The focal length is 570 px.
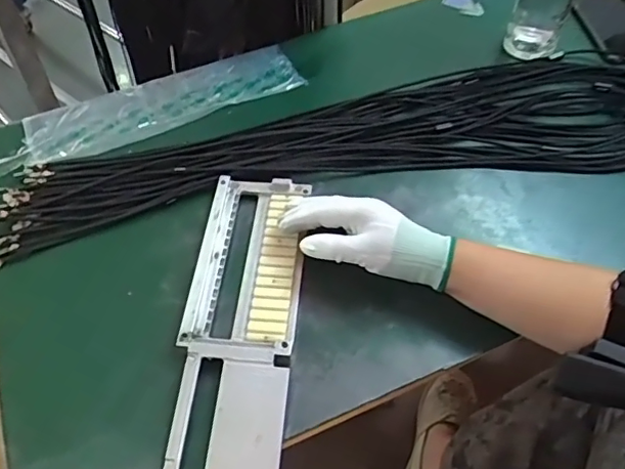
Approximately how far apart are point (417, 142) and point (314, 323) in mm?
252

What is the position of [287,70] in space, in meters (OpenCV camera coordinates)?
(-0.032, -0.209, 0.723)

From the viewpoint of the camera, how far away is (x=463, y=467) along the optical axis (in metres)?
0.728

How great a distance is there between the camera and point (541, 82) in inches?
28.04

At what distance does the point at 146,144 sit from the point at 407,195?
0.299 meters

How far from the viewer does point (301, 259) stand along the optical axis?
1.764 feet

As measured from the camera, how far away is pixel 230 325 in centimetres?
50.9

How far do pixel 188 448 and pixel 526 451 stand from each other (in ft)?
1.315

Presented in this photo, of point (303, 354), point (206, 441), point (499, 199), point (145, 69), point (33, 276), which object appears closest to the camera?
point (206, 441)

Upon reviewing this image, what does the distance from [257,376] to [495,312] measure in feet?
0.696

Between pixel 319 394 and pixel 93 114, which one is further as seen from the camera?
pixel 93 114

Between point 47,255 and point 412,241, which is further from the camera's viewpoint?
point 47,255

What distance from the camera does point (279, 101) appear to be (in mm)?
708

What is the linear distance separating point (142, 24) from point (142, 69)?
126 mm

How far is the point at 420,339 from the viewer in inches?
19.67

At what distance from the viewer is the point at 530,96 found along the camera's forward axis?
0.693 m

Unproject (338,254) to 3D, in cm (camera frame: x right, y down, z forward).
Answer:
(2.2, 1.8, 50.7)

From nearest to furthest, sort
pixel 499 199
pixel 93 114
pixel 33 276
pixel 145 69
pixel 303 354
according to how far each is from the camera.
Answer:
pixel 303 354
pixel 33 276
pixel 499 199
pixel 93 114
pixel 145 69

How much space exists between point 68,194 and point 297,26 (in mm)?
379

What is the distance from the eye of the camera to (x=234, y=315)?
518 millimetres

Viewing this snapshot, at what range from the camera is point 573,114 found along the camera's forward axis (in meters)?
0.681

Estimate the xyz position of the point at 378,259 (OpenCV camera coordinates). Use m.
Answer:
(0.057, 0.022, 0.495)

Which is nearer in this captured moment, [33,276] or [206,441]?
[206,441]
